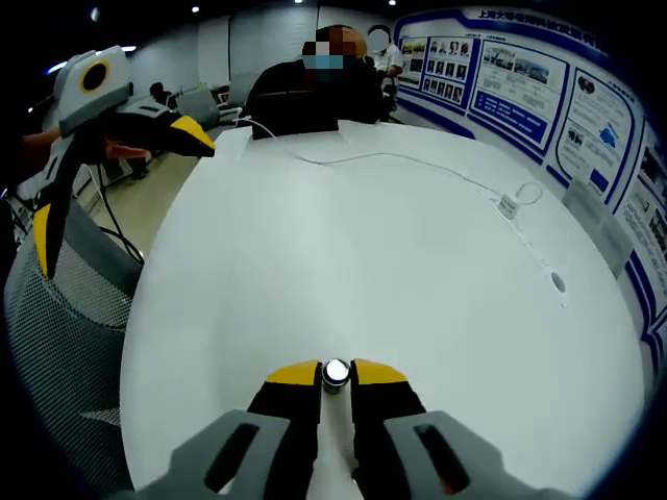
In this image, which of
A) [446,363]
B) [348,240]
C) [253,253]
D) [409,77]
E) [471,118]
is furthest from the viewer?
[409,77]

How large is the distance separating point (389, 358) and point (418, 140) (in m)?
0.60

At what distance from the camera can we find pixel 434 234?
261 mm

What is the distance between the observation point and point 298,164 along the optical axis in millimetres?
365

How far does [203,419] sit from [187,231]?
0.22 m

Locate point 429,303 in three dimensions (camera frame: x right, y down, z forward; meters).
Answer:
(0.089, 0.044, 0.195)

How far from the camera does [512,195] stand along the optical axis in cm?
29.9

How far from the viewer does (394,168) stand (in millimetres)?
380

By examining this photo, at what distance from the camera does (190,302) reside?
0.17 metres

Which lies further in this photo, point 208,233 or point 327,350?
point 208,233

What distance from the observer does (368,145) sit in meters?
0.46

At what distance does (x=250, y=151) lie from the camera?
0.41m

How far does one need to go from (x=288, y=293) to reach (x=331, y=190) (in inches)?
7.07

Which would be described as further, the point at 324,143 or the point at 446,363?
the point at 324,143

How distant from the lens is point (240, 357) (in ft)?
0.49

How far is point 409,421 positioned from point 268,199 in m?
0.29

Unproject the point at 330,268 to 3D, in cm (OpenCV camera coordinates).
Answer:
(-0.6, 1.0, 21.6)
